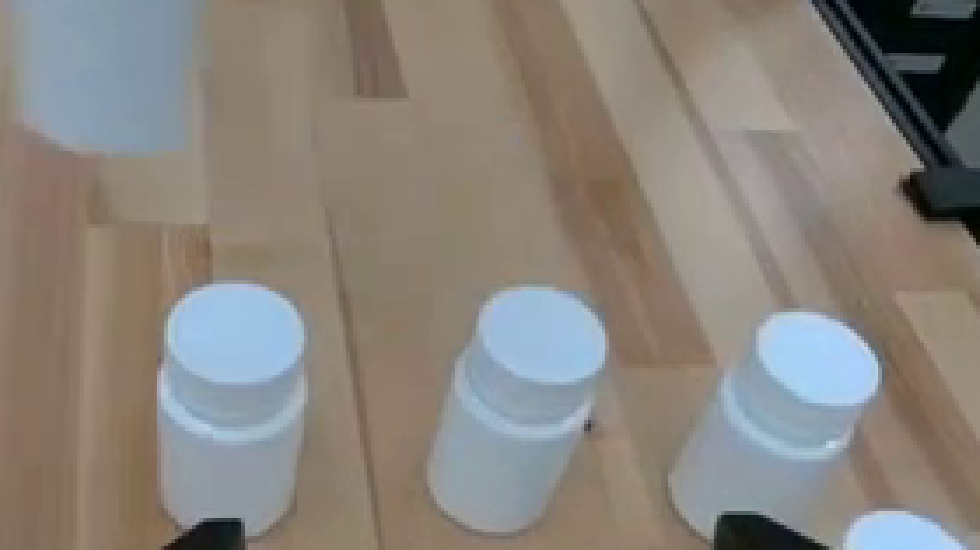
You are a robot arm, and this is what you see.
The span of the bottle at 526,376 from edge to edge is 39 mm.
